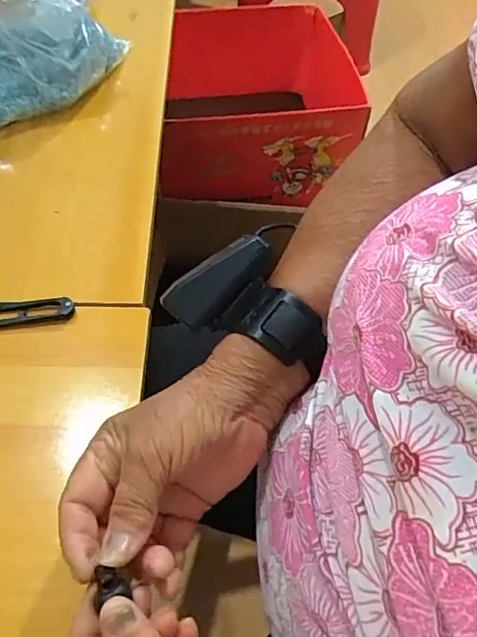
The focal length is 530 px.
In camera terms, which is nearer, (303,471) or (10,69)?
(303,471)

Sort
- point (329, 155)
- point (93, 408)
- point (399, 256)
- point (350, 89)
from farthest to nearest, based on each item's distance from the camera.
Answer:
1. point (350, 89)
2. point (329, 155)
3. point (93, 408)
4. point (399, 256)

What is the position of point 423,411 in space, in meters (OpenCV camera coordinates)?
(0.066, 0.033, 0.192)

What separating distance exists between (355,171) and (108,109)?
368 mm

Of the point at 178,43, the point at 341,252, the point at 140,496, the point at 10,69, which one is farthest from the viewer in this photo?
the point at 178,43

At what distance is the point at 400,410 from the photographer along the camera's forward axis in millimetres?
196

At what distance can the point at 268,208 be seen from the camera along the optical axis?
0.898m

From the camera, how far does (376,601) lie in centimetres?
21.5

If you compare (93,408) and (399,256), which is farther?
(93,408)

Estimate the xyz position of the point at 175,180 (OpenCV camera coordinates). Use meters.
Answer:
(-0.108, -0.239, 0.895)

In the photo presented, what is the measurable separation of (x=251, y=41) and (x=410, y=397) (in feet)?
3.445

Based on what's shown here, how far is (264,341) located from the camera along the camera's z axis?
0.294 m

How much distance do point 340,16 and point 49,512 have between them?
1702mm

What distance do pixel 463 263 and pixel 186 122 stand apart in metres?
0.686

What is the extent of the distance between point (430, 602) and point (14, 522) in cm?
25.7

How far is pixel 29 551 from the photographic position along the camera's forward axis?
327 millimetres

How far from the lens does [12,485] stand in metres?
0.346

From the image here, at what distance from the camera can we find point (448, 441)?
18.6cm

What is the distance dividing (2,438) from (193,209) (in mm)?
574

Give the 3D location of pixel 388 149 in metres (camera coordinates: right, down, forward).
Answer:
(0.089, -0.100, 0.311)

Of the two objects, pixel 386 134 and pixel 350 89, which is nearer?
pixel 386 134

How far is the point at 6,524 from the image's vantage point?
33.4cm

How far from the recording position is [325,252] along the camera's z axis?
30.6cm
